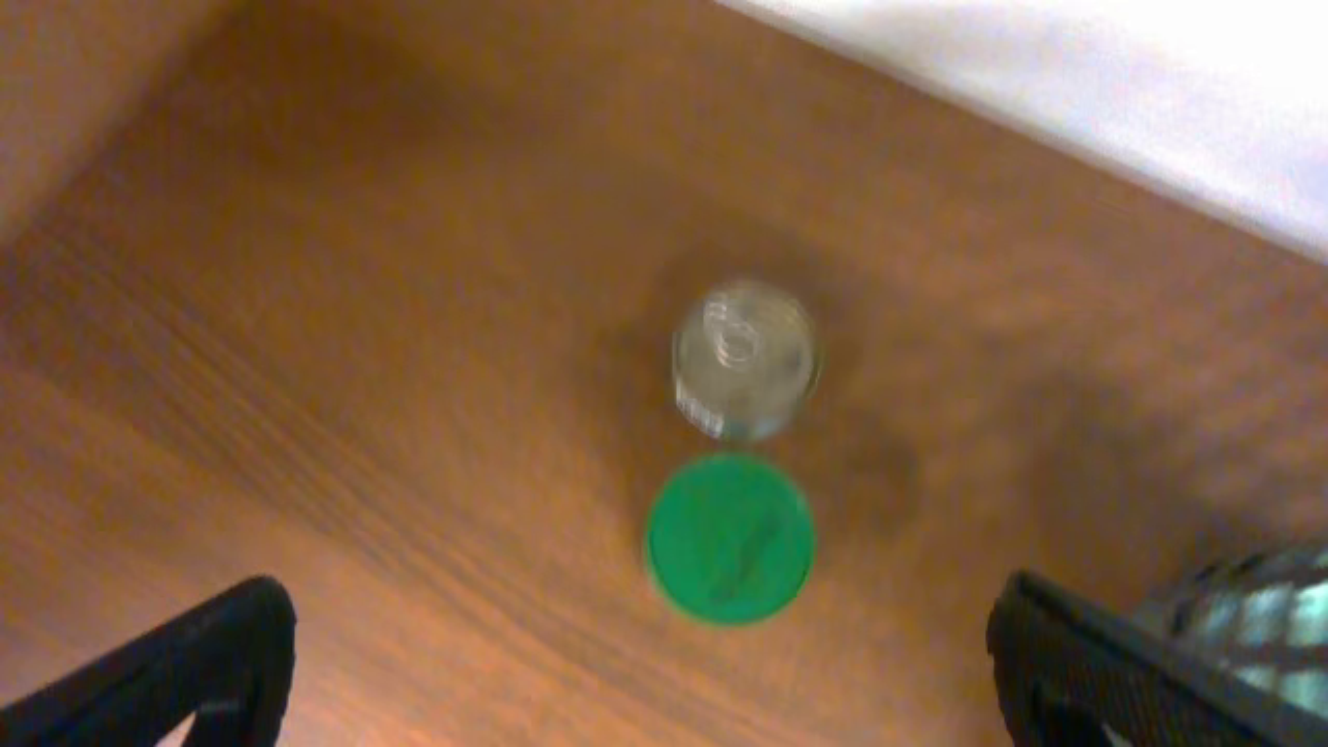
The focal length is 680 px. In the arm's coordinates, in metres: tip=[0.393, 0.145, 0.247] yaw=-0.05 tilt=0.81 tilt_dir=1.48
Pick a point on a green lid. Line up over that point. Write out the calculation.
Green lid: at (731, 538)
Going straight down, the gripper lands at: (642, 621)
Error right in the image ≈ 0.034 m
Error up in the image ≈ 0.031 m
Image right, in the arm's axes = (cos(yaw), sin(yaw)) = (cos(-0.05), sin(-0.05)) = (0.999, -0.050)
Image up, in the arm's axes = (-sin(yaw), cos(yaw)) = (0.050, 0.999)
Move = error right × image right + error up × image up = 0.034 × (0.999, -0.050) + 0.031 × (0.050, 0.999) = (0.036, 0.029) m
New position = tip + move = (0.393, 0.145) + (0.036, 0.029) = (0.429, 0.174) m
Distance to move = √(0.036² + 0.029²) = 0.046 m
Lined up before moving (within 0.02 m)? 0.046 ≥ 0.02, so no
